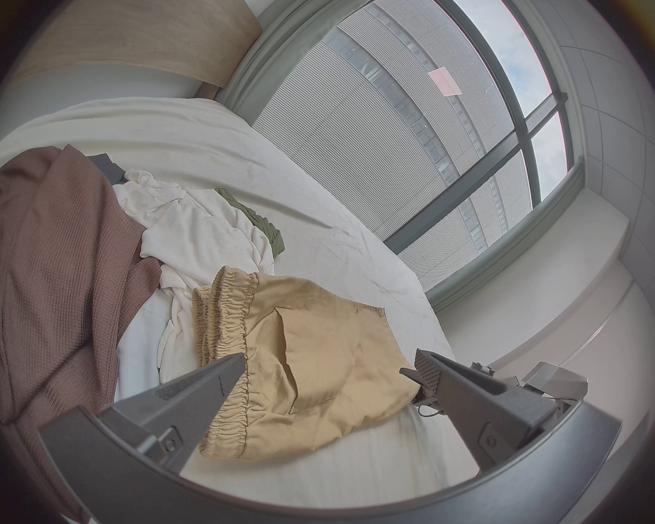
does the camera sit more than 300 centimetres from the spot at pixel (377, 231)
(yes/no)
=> no
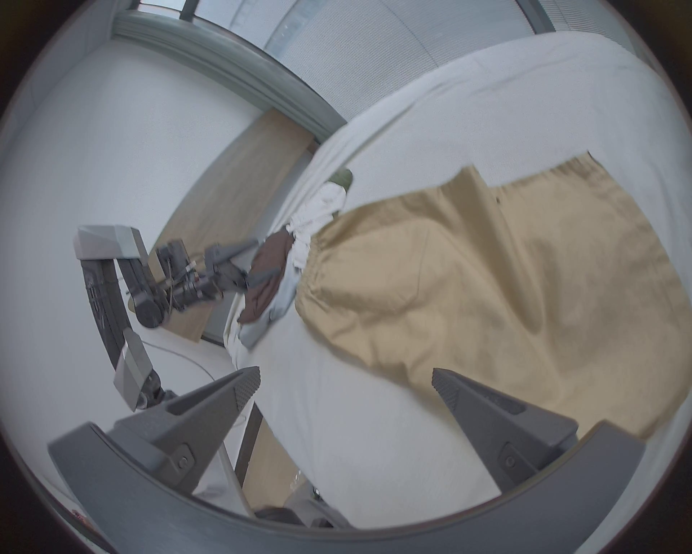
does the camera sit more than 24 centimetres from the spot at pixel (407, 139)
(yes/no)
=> yes
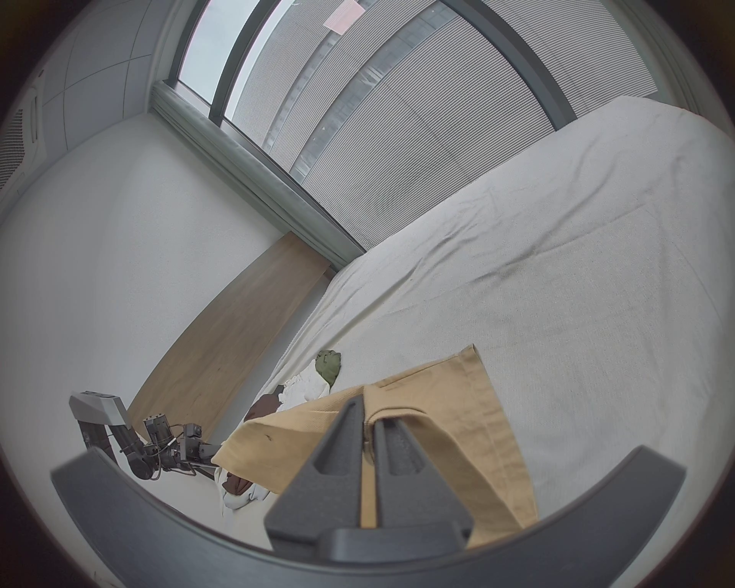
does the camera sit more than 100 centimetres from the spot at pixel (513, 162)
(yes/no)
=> no
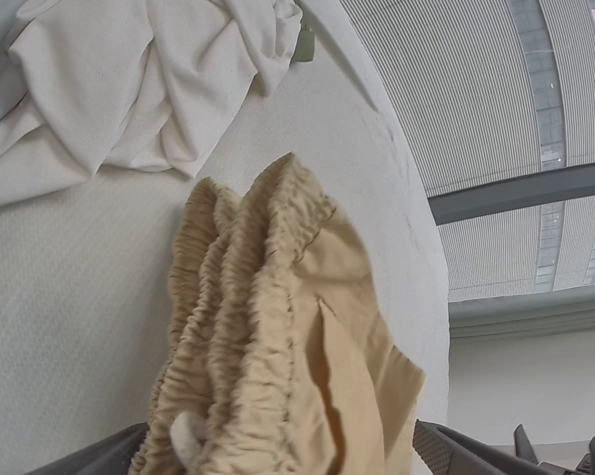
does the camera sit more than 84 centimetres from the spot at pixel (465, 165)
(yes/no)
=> yes
